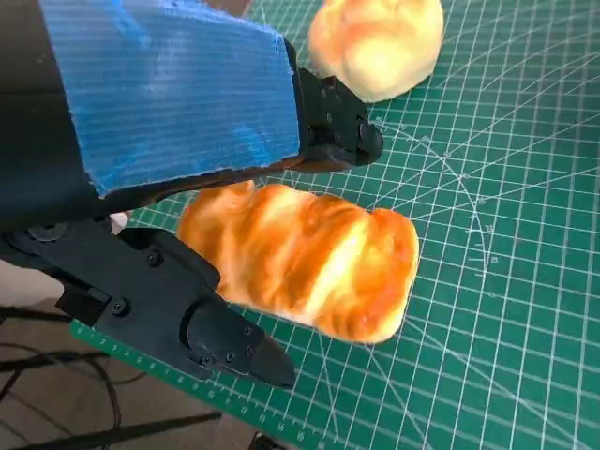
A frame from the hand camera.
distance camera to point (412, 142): 0.202 m
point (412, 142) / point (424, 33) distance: 0.056 m
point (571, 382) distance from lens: 0.136 m
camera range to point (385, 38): 0.190 m
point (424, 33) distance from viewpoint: 0.190 m
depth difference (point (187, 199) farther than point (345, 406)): 0.076 m
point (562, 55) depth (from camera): 0.198 m
